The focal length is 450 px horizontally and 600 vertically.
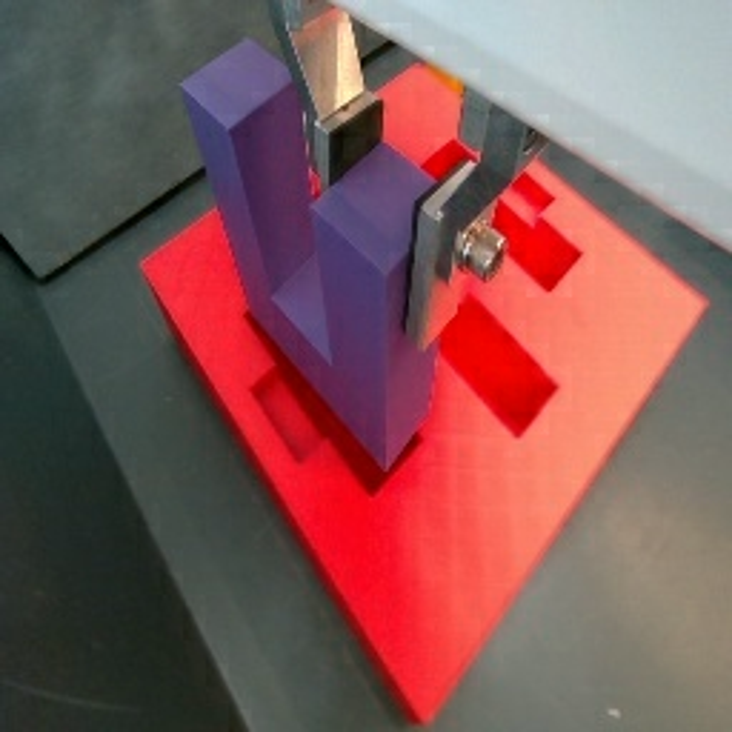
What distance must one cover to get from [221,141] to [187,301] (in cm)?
10.5

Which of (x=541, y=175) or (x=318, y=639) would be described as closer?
(x=318, y=639)

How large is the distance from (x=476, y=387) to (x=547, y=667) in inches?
4.72

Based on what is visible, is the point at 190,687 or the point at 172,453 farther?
the point at 172,453

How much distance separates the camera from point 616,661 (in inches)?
8.81

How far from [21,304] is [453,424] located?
0.275m

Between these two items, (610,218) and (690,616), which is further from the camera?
(610,218)

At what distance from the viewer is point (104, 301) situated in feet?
1.025

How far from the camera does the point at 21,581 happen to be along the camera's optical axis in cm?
15.7

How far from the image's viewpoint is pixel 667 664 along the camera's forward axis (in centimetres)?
22.3

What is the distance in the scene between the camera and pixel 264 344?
0.235m

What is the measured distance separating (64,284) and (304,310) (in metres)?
0.224

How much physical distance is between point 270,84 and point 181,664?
0.189m

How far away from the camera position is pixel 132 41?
12.88 inches

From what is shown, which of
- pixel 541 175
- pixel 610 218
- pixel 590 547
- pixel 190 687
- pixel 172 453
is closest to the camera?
pixel 190 687

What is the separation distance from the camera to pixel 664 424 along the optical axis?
0.277 meters

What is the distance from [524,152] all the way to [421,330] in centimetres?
4.8

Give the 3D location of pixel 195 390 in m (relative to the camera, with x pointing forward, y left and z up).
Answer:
(0.284, 0.103, -0.010)

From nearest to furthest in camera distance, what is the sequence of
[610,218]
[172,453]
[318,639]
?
[318,639], [172,453], [610,218]

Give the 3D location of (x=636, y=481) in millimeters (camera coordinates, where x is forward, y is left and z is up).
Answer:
(262, -164, -50)

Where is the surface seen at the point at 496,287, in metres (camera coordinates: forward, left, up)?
(0.251, -0.078, 0.035)

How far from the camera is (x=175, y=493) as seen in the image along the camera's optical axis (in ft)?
0.842

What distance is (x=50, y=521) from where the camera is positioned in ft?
0.618
